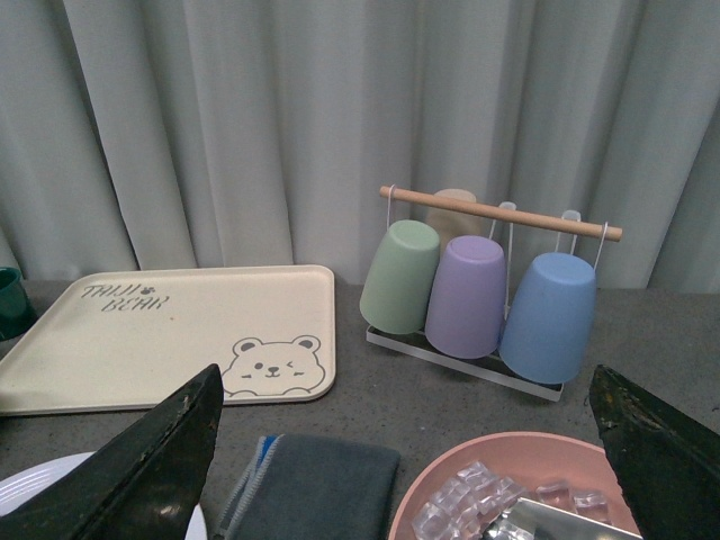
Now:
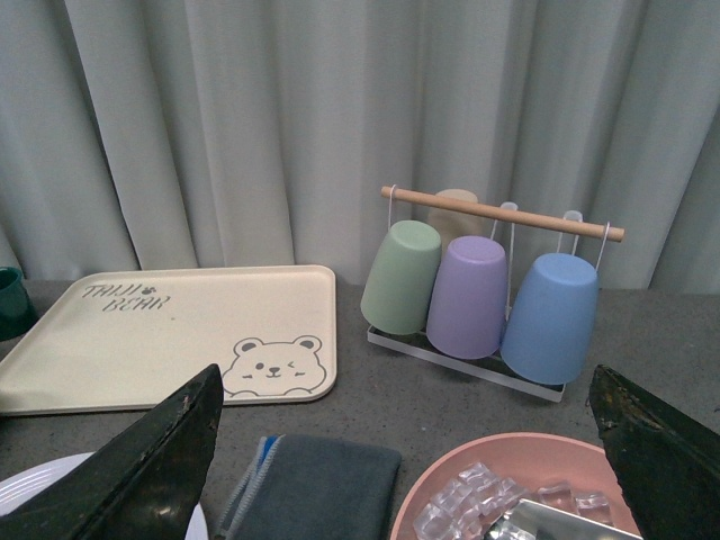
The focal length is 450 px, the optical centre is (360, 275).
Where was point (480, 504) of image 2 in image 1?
[479, 503]
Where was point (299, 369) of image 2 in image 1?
[298, 369]
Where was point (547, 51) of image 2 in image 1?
[545, 51]
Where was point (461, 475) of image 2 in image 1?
[460, 474]
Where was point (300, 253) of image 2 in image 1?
[299, 253]
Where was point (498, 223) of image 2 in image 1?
[497, 222]
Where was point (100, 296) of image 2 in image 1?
[99, 296]
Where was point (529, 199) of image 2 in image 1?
[527, 199]
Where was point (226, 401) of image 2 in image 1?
[226, 400]
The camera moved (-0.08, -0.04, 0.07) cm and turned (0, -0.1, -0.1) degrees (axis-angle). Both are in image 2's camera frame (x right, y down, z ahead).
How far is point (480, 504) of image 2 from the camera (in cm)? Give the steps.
In image 1: (479, 503)
Lens distortion: small
Without the rotation = (479, 503) rotated by (0, 0.1, 0.1) degrees = (479, 503)
Shift in x = 479 - 480 = -1 px, too small to triangulate
Depth by eye ≈ 29.4 cm
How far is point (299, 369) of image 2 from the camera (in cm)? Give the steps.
In image 1: (298, 369)
Lens distortion: small
Without the rotation = (298, 369) rotated by (0, 0.1, 0.1) degrees = (299, 369)
Shift in x = 299 - 299 = 0 px, too small to triangulate
Depth by eye ≈ 50.5 cm
